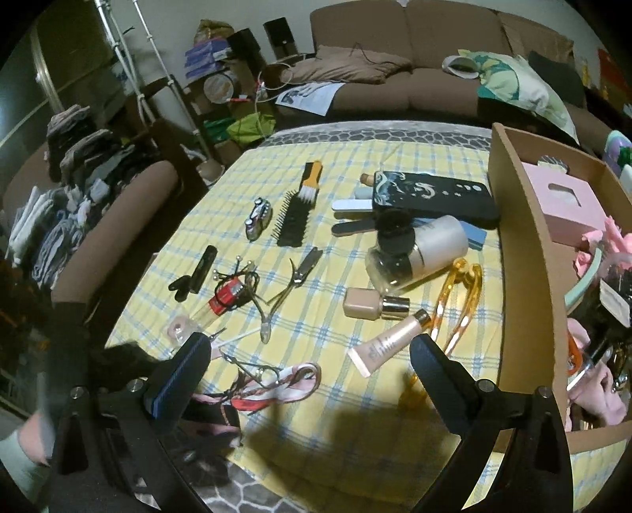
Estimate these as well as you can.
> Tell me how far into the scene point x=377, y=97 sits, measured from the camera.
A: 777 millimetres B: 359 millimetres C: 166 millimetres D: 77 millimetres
A
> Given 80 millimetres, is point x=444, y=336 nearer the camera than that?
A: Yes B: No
B
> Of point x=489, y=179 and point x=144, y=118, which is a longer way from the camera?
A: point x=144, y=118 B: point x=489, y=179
A
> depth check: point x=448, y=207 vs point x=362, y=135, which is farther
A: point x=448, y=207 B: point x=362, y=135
B
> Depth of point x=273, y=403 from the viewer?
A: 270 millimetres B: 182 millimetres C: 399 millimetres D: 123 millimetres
B
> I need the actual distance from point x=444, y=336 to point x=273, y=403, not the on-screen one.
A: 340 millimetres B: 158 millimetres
B
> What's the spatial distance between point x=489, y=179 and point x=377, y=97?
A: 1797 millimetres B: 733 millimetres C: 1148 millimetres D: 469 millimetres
B
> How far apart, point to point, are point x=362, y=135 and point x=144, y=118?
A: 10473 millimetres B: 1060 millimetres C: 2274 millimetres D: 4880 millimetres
B
